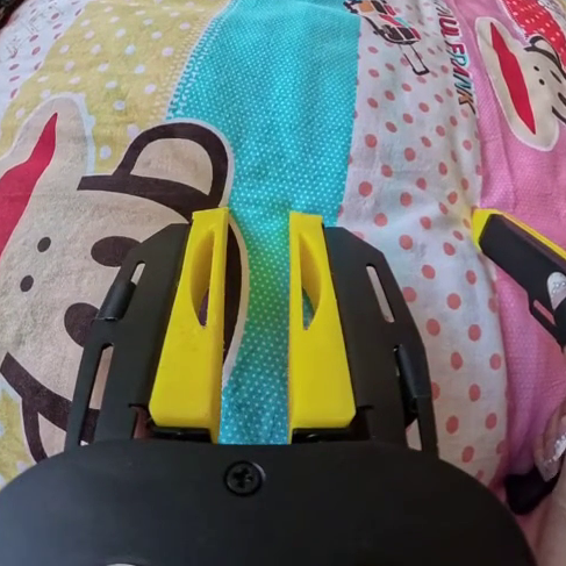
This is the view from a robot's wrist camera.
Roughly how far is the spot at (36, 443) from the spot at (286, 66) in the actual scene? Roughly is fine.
about 248 mm
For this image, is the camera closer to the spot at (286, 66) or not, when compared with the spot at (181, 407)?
no
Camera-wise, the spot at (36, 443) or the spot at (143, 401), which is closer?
the spot at (143, 401)
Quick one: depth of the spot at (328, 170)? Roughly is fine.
about 168 mm
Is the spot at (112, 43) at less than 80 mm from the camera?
no
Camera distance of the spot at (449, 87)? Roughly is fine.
about 211 mm
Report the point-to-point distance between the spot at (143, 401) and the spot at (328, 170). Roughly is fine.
about 144 mm
